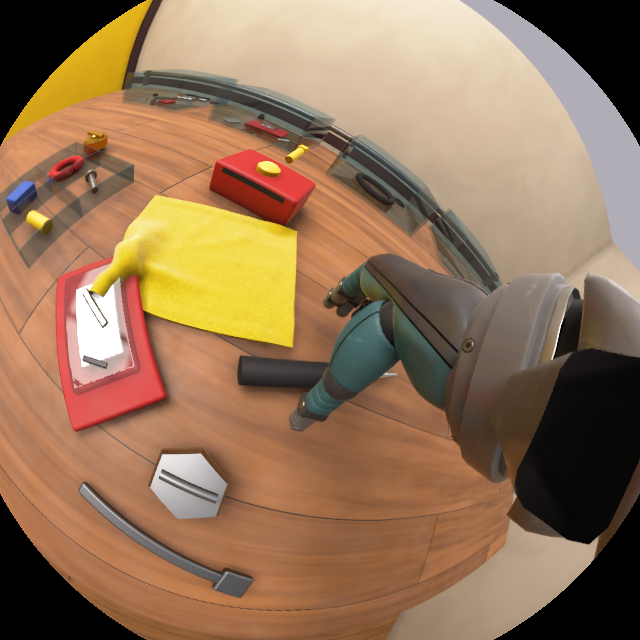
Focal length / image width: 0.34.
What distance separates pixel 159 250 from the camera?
17.9 cm

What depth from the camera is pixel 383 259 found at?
0.114 metres

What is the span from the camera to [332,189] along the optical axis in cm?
46.4

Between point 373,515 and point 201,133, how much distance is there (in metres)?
0.771

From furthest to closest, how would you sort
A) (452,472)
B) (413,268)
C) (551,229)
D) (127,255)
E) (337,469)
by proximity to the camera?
(551,229) > (452,472) > (337,469) > (127,255) > (413,268)

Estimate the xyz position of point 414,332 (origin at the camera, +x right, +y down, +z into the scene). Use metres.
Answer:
(0.031, 0.004, 0.067)

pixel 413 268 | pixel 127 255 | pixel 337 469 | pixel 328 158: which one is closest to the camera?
pixel 413 268

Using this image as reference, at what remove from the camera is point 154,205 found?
20.0 cm

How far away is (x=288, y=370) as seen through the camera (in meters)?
0.183

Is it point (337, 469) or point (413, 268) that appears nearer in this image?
point (413, 268)

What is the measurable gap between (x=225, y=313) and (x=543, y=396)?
8.59 inches

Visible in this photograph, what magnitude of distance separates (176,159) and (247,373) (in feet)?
1.318

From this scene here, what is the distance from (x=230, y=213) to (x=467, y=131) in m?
1.175

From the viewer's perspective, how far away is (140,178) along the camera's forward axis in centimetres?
20.7

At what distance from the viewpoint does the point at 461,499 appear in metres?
0.236

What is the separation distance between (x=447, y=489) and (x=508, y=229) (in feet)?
4.525

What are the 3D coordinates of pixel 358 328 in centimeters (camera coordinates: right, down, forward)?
(1.6, 0.4, 9.3)

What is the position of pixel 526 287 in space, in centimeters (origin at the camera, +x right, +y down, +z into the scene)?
(5.0, -0.8, 3.6)

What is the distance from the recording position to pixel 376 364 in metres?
0.091

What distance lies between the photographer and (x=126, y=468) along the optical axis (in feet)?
0.308

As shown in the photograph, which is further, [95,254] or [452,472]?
[452,472]

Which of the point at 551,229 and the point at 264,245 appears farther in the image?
the point at 551,229

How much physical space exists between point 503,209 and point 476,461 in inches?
55.86
